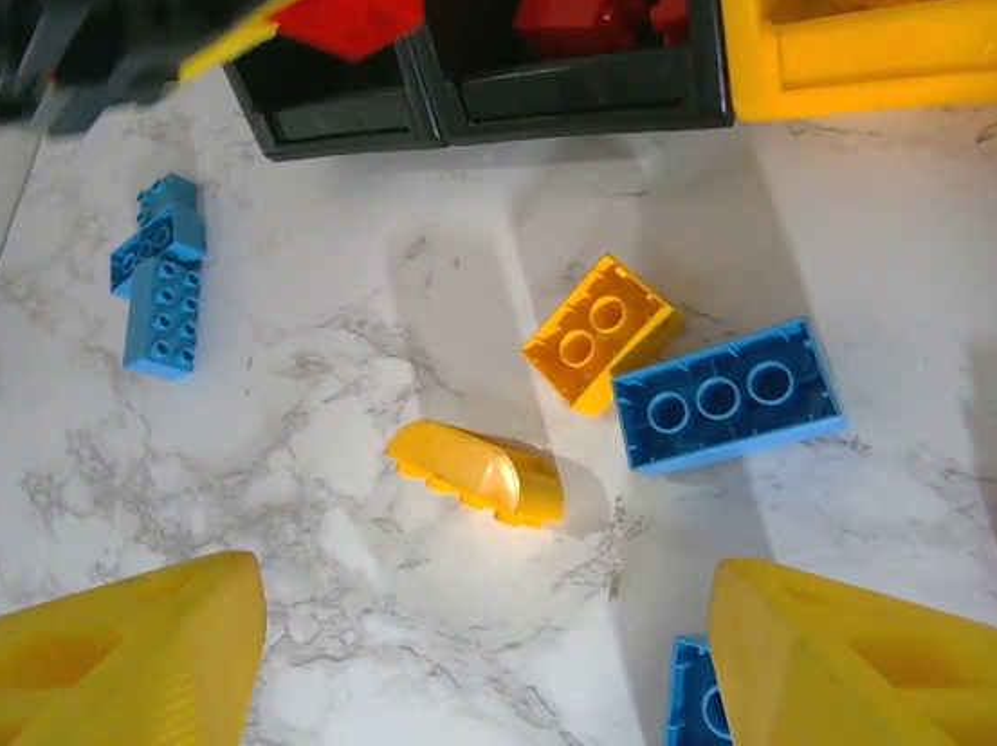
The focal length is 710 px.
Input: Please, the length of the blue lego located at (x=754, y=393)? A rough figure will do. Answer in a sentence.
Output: The overall length of the blue lego located at (x=754, y=393) works out to 63 millimeters.
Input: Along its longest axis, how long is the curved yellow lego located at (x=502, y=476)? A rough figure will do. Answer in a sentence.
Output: Physically, the curved yellow lego located at (x=502, y=476) is about 68 millimeters in length.
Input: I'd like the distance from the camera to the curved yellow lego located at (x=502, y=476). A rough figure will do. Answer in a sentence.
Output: The scene depth at the curved yellow lego located at (x=502, y=476) is 237 millimeters.
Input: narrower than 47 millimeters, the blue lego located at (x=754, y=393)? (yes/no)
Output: yes
